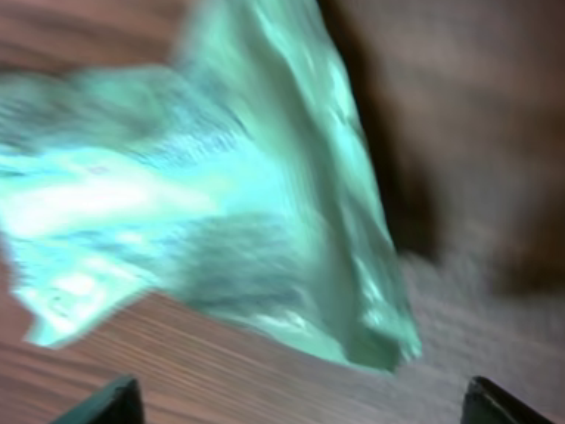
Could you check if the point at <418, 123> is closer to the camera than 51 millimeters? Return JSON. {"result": false}
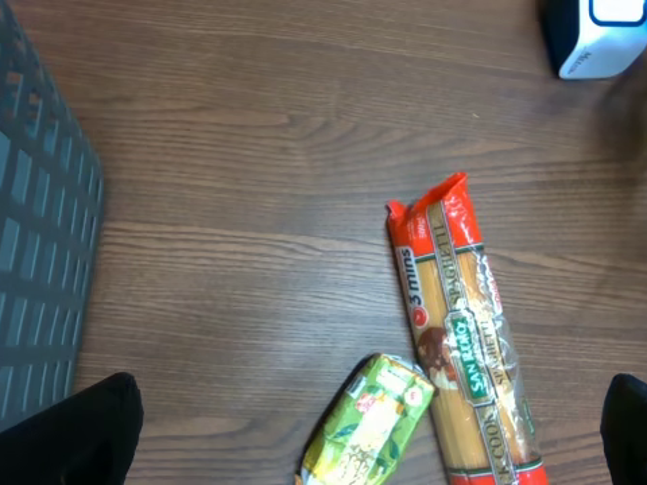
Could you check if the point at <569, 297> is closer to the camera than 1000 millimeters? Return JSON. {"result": true}
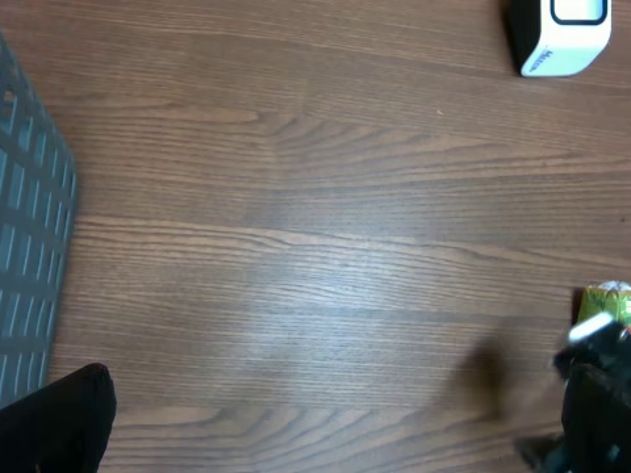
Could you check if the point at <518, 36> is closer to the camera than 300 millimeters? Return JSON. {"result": false}
